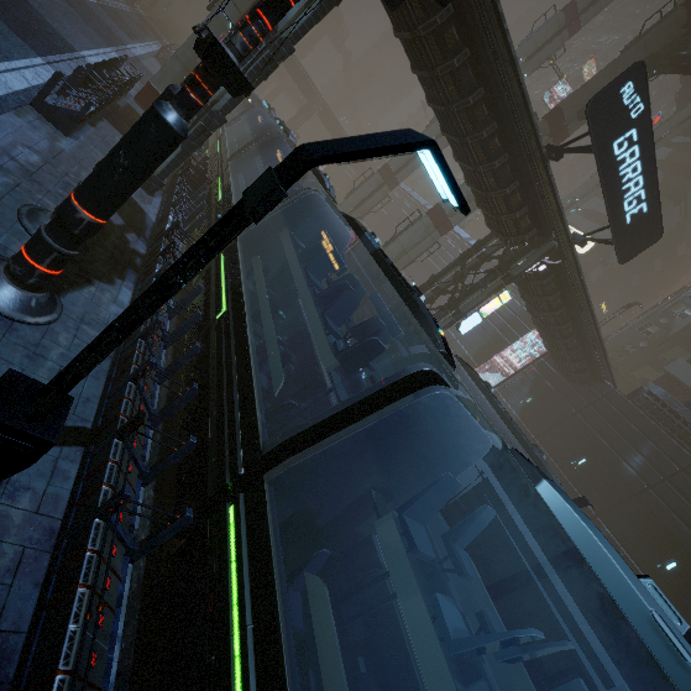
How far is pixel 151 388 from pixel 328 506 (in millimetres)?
3905

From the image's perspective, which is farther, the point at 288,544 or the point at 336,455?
the point at 288,544

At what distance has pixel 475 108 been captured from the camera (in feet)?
48.1

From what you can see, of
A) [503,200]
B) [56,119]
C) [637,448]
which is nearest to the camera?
[56,119]

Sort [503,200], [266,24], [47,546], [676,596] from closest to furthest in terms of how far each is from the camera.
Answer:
[47,546], [266,24], [503,200], [676,596]

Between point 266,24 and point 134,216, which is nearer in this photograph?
point 266,24

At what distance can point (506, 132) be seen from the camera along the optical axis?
605 inches

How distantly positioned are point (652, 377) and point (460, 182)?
53.0 m

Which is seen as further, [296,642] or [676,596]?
[676,596]

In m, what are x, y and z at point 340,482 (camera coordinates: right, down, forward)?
(-0.07, 1.97, 5.54)

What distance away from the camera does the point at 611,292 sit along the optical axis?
51.4 m

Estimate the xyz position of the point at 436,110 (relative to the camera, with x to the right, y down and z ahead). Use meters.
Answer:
(3.65, -9.30, 16.25)

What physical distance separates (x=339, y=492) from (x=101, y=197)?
5.54 metres

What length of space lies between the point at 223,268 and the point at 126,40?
2897 cm

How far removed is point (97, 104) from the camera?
13.2m

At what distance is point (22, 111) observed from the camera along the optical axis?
10537 mm

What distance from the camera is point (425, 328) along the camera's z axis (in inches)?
258

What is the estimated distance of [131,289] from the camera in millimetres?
9377

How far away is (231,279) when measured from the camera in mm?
10116

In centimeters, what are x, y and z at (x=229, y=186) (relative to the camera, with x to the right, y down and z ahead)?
(-462, -629, 1602)

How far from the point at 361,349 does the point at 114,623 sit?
480 cm

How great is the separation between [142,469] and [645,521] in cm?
2631

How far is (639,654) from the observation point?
18553 millimetres
